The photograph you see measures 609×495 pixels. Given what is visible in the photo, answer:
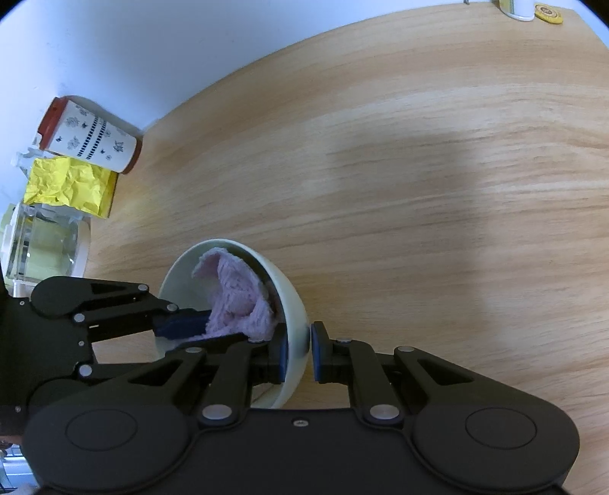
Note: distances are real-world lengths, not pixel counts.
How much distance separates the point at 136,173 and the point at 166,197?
0.123 meters

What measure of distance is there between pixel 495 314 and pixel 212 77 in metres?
0.396

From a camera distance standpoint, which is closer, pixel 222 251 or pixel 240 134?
pixel 222 251

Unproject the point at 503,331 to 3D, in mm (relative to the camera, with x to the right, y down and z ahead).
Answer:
(121, 40, 138)

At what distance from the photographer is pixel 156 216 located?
0.318 meters

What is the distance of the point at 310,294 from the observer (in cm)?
20.4

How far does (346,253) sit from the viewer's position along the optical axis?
195mm

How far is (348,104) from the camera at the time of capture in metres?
0.211

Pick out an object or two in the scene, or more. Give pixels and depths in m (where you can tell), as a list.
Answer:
- cloth (239,300): 0.154 m
- clear container (41,243)
- red lid (53,122)
- small yellow disc (547,12)
- yellow crumpled packet (68,187): 0.337 m

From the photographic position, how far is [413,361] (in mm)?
81

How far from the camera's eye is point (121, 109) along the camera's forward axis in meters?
0.317

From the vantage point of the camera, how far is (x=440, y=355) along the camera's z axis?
0.156 meters

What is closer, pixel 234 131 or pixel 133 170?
pixel 234 131

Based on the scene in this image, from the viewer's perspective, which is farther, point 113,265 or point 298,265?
point 113,265

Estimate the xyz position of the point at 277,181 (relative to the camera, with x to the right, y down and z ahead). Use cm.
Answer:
(-2.2, -7.1, 23.4)

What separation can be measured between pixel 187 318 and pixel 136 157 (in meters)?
0.347

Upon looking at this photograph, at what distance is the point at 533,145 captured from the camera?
5.36 inches

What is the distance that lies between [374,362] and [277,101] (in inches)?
10.24
